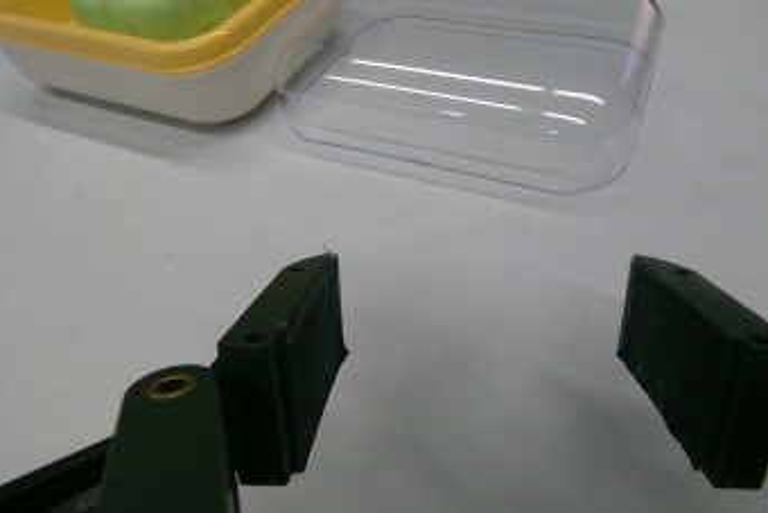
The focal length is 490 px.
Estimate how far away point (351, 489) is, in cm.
10.9
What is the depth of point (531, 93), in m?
0.19
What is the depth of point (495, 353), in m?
0.13
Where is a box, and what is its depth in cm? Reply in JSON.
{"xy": [154, 68], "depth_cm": 17.0}
